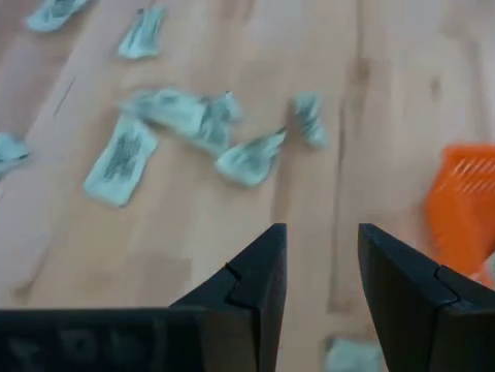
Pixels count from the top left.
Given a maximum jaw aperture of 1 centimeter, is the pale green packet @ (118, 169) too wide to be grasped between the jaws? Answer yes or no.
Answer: Yes
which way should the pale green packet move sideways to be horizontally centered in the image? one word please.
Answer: Right
